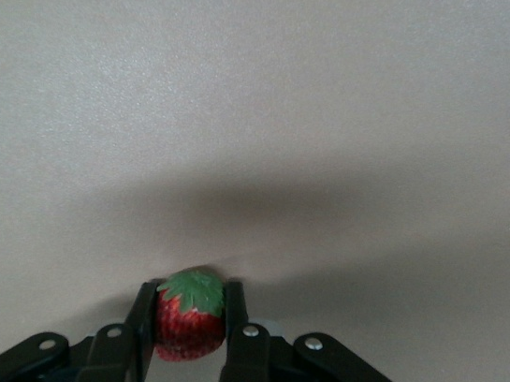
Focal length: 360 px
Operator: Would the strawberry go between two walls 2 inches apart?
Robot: yes
